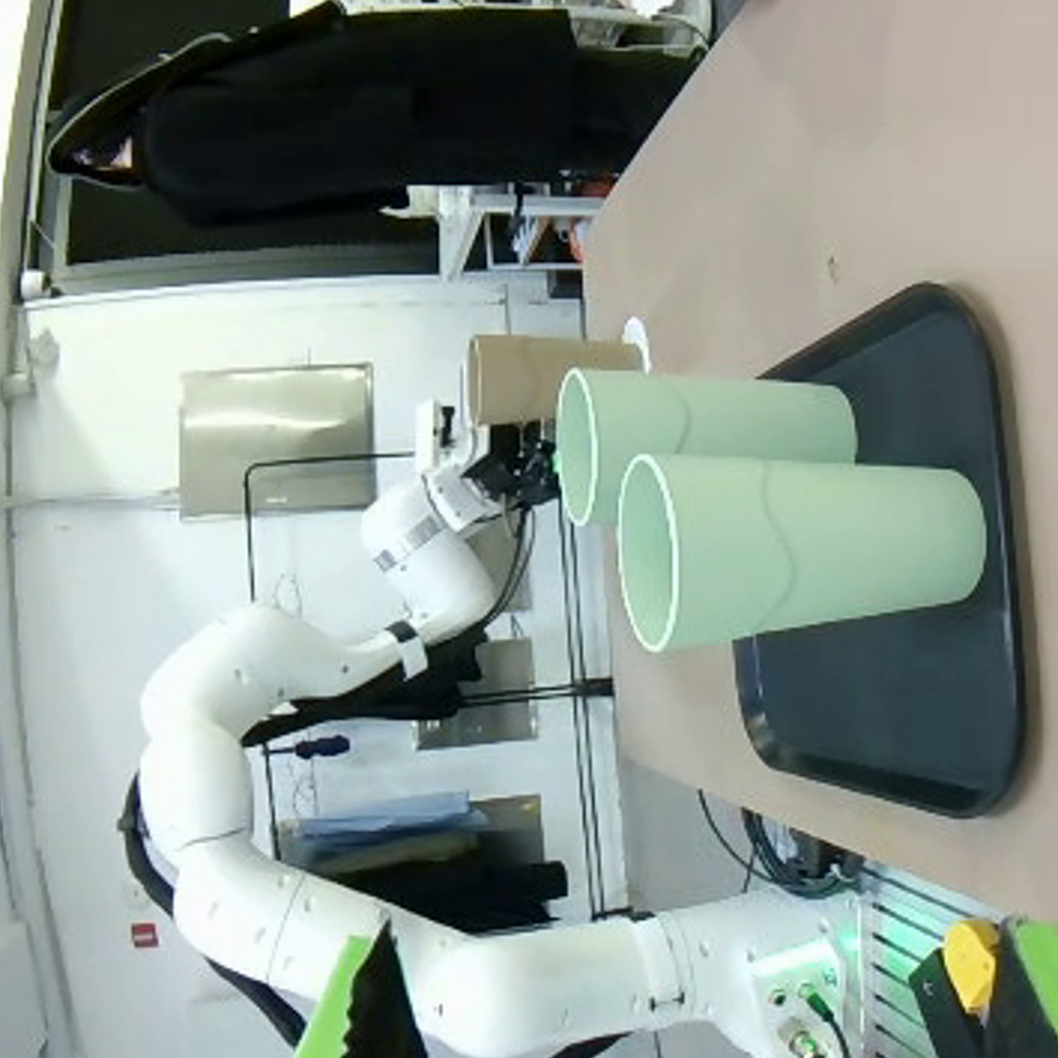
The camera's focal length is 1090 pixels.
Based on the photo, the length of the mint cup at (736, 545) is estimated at 7 inches.
